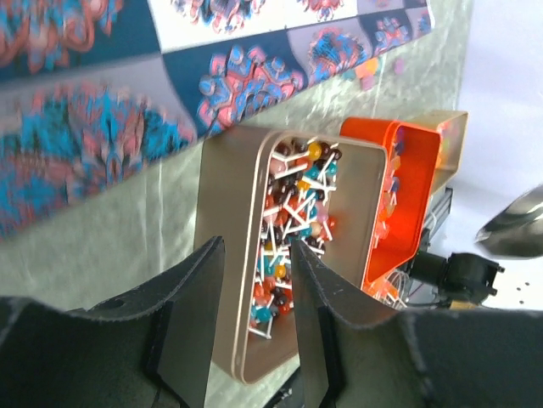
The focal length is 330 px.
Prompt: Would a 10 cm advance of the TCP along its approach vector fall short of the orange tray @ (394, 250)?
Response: Yes.

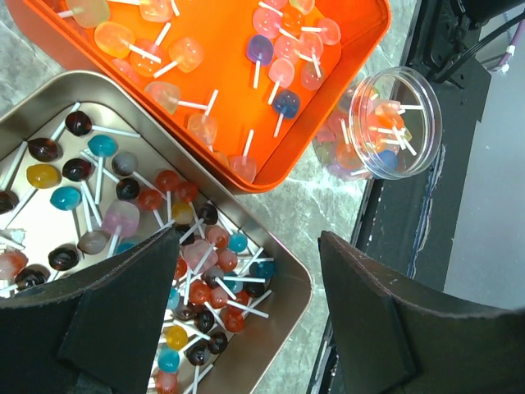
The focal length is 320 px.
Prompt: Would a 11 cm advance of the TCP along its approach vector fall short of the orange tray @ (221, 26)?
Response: Yes.

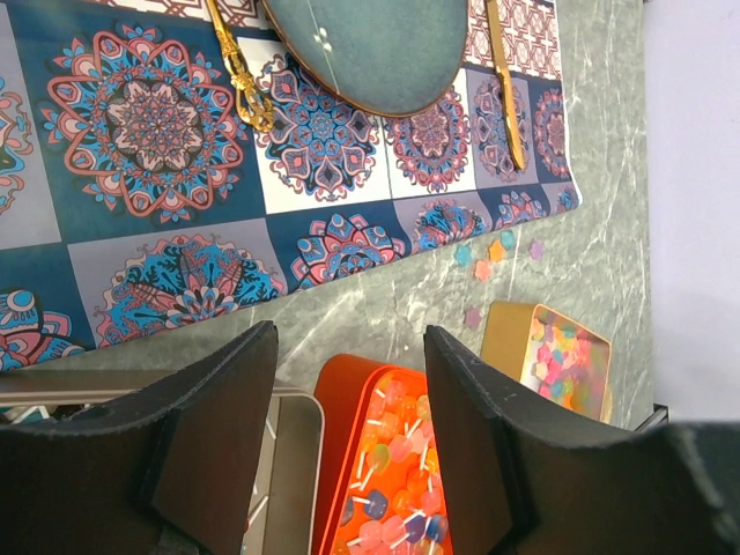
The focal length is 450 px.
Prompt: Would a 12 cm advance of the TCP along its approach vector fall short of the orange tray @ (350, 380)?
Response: No.

